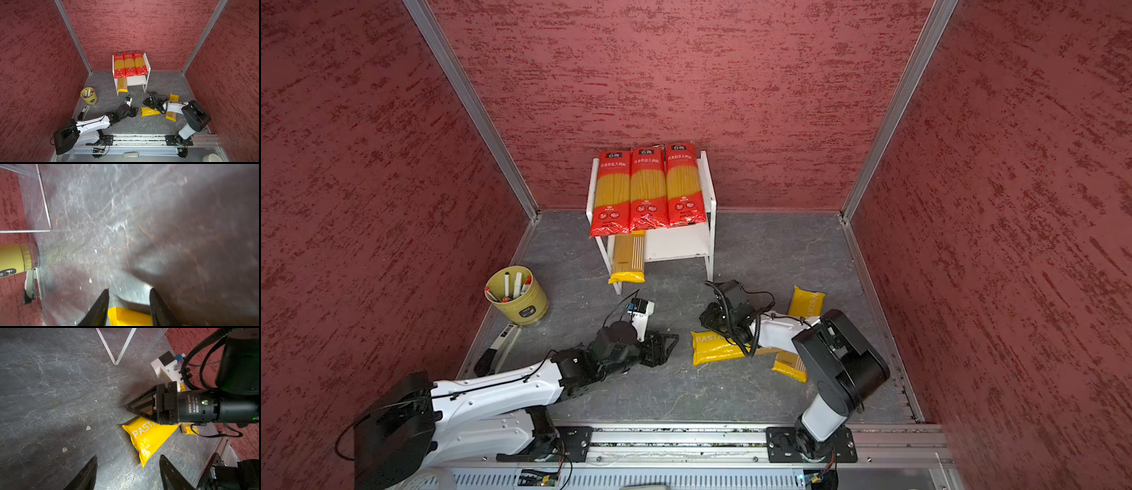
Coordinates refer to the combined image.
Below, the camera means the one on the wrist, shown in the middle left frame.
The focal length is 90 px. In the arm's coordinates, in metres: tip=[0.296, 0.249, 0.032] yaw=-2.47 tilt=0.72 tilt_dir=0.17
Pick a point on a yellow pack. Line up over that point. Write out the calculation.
Yellow pack: pixel (128, 316)
Going straight down, the gripper lands at: (136, 285)
Offset right in the image ≈ -0.002 m
Offset up in the image ≈ -0.032 m
Image right, in the arm's axes = (cos(yaw), sin(yaw)) = (cos(-2.47), sin(-2.47)) = (-0.783, -0.622)
Image up, in the arm's axes = (-sin(yaw), cos(yaw)) = (0.622, -0.783)
Move = offset right × image right + offset up × image up = -0.002 × (-0.783, -0.622) + (-0.032) × (0.622, -0.783) = (-0.018, 0.026) m
Goal = tip + move = (0.296, 0.249) + (-0.018, 0.026) = (0.278, 0.275) m
Length of the move = √((-0.018)² + 0.026²) = 0.032 m
Lined up before the move (within 0.02 m)? 0.032 ≥ 0.02, so no
